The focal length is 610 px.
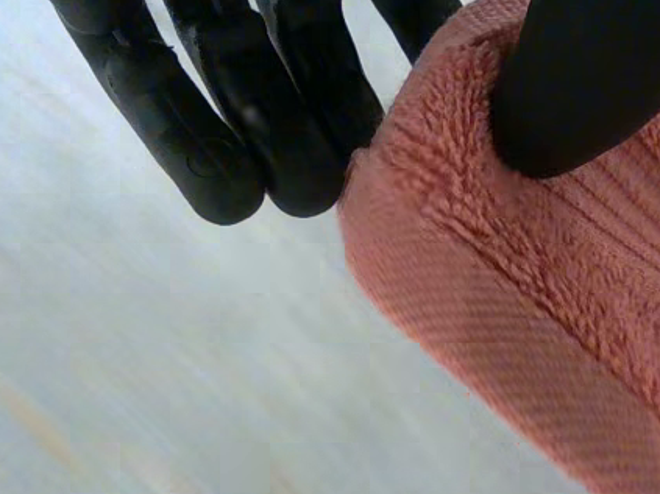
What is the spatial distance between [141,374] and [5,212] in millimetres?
167

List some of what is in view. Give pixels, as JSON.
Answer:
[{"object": "ribbed hem band", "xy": [542, 390]}]

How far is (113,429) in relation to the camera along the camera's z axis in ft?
1.579

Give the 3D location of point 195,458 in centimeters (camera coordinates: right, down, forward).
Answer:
(-10.2, 16.3, 48.4)

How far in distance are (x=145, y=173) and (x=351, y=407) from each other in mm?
254

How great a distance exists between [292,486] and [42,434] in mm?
192

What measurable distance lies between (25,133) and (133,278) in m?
0.149

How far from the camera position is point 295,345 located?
50.1 cm

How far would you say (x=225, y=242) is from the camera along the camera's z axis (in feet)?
1.666

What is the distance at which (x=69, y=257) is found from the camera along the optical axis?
49.5cm

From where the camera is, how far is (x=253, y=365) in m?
0.496

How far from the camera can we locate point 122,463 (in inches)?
18.85

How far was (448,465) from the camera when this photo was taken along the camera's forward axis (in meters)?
0.497

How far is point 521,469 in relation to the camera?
499mm

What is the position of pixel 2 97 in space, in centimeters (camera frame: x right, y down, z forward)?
(-26.7, -12.3, 51.1)
